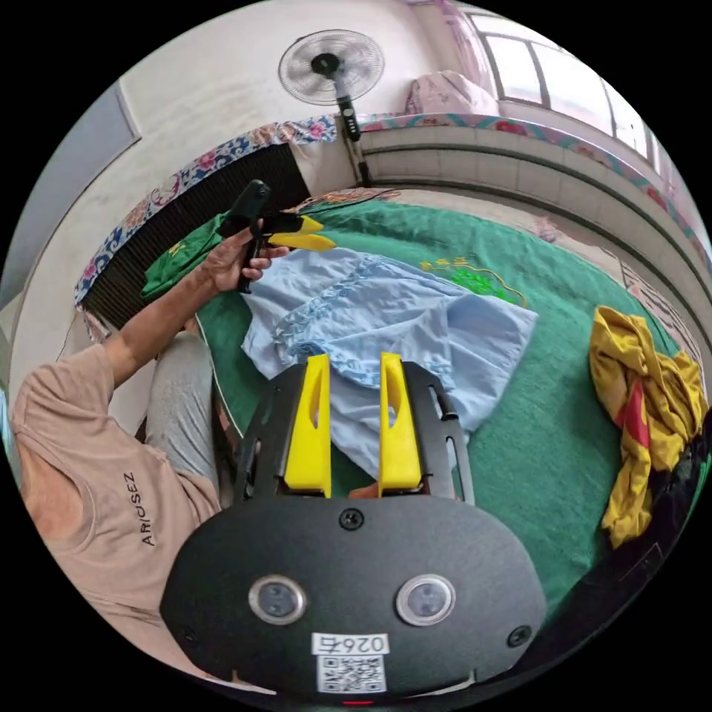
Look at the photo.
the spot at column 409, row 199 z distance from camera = 76 centimeters
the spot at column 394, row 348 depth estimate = 36 centimeters
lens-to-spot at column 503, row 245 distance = 43 centimeters
